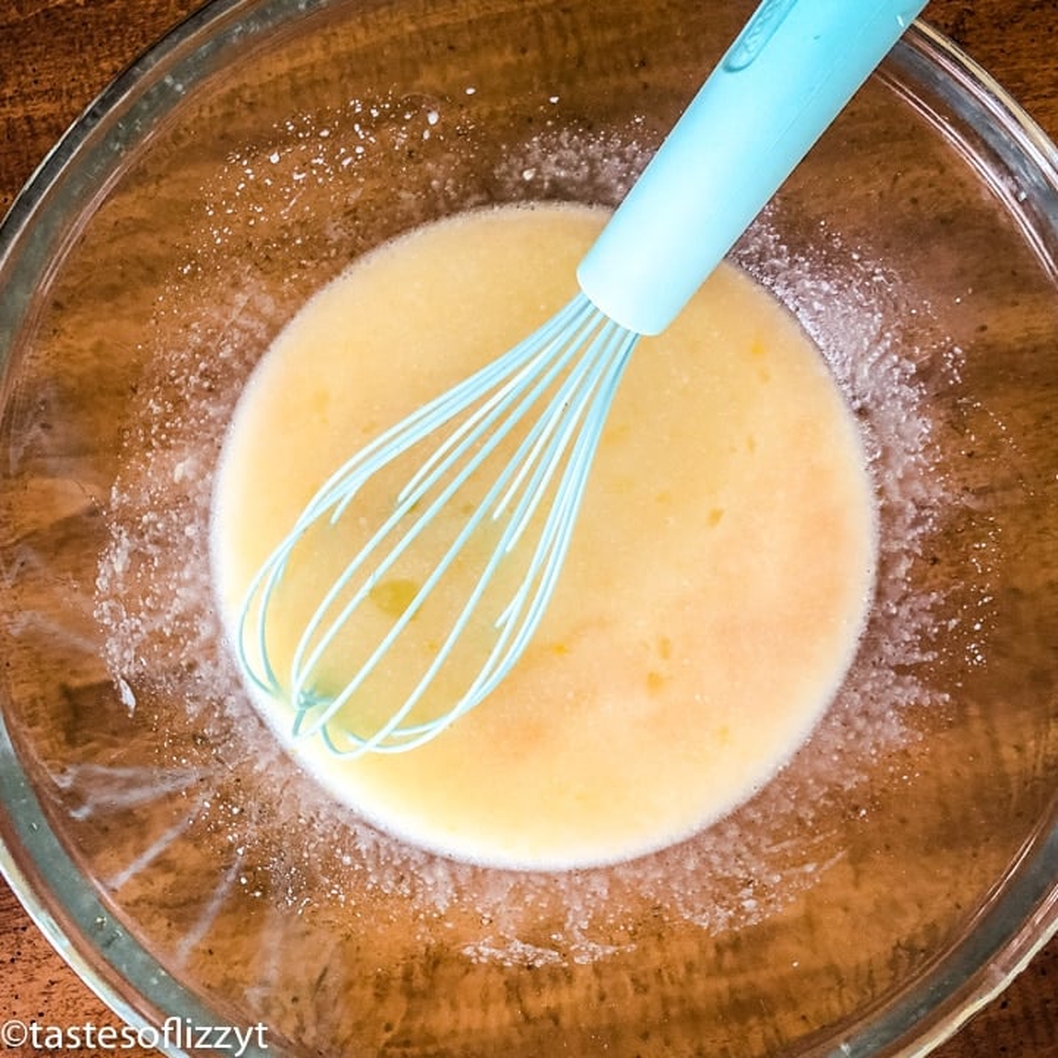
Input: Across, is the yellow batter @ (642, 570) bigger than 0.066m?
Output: Yes
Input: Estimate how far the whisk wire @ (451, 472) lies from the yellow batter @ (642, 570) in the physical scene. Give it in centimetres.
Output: 5.4cm
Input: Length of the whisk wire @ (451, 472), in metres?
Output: 0.118m
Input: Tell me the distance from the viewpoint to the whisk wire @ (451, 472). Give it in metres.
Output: 0.463m
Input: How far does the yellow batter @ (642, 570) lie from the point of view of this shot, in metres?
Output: 0.460m
